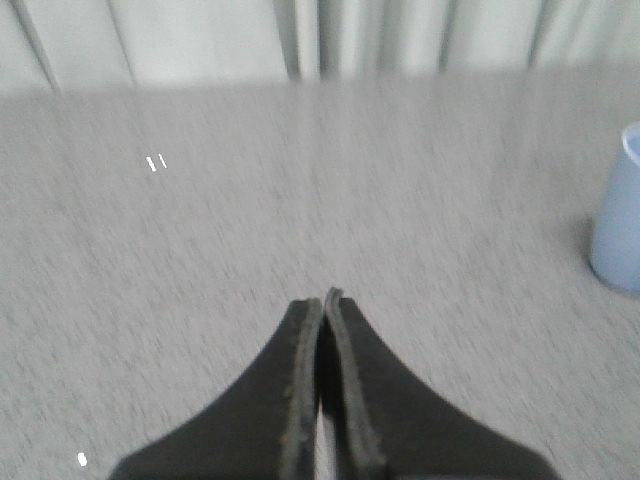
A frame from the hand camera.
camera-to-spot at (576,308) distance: 363 mm
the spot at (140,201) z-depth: 451 mm
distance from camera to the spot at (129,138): 537 mm
